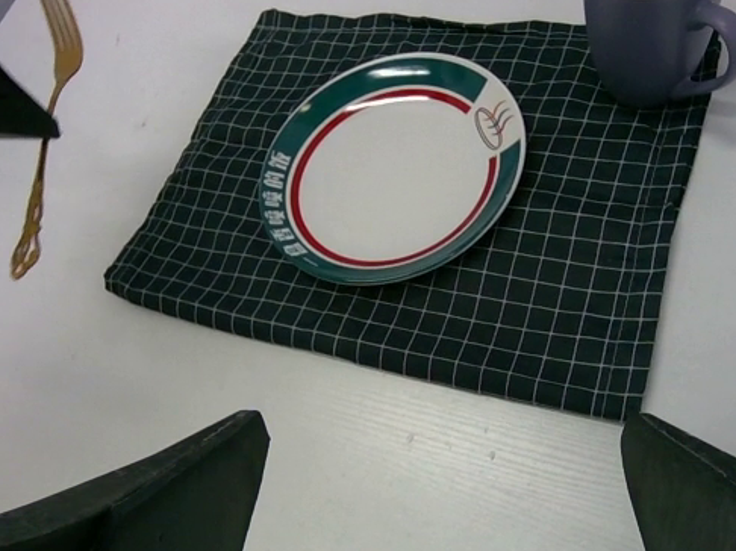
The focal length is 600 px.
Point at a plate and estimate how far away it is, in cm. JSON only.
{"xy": [392, 167], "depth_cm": 44.3}
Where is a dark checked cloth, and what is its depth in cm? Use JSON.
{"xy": [541, 318], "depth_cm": 37.5}
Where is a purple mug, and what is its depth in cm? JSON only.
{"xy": [648, 24], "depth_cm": 33.8}
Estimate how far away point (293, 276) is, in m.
0.431
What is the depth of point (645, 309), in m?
0.357
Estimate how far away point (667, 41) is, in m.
0.348
